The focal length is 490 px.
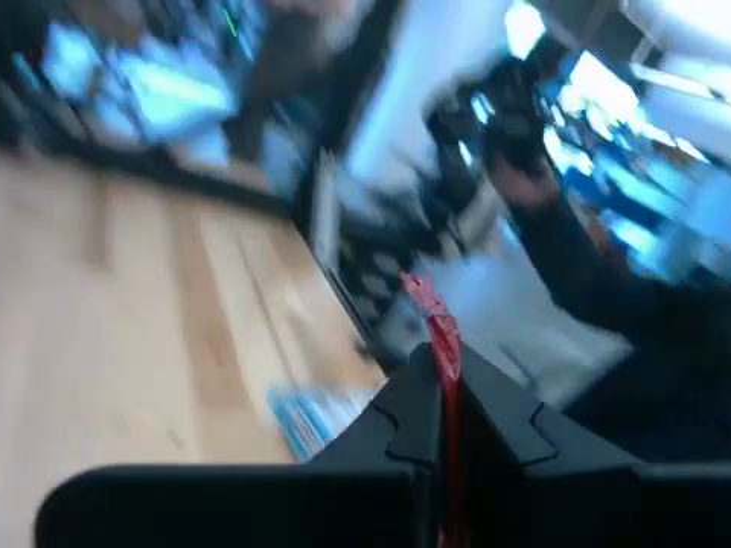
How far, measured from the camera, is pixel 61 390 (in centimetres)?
30.3

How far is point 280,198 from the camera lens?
68.5 centimetres

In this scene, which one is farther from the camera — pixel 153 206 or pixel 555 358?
pixel 555 358

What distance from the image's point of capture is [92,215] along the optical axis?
0.49 metres

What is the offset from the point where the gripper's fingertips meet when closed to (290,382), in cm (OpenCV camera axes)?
(-7.7, 6.7, 29.1)

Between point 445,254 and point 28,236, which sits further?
point 445,254

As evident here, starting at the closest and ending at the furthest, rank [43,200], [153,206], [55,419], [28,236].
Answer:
1. [55,419]
2. [28,236]
3. [43,200]
4. [153,206]

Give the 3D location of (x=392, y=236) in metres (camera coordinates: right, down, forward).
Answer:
(0.044, -0.059, 0.783)

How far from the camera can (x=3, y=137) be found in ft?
1.73

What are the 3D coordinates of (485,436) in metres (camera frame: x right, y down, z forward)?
(0.018, 0.024, 0.071)

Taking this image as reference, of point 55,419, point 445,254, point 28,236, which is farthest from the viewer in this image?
point 445,254

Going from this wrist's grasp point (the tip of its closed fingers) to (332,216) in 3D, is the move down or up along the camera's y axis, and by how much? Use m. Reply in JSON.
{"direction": "up", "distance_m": 0.095}

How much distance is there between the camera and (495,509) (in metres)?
0.07

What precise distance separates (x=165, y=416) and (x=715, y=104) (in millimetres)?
3054

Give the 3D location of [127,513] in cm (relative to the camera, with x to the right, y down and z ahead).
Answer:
(-1.7, 1.7, 3.7)

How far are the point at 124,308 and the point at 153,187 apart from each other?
256mm

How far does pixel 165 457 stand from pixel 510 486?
0.914 ft

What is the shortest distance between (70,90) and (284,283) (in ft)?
1.00

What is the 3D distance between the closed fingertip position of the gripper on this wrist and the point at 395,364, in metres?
0.39

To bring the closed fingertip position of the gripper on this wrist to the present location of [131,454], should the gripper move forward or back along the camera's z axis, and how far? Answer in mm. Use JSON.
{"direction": "forward", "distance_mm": 176}

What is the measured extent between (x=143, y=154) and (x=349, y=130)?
250mm

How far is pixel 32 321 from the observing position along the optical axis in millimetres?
341

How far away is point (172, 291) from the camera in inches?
17.24

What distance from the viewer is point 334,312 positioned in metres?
0.53

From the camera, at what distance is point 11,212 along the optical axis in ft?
1.44

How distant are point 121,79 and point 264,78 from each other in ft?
0.51

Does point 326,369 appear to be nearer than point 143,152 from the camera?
Yes
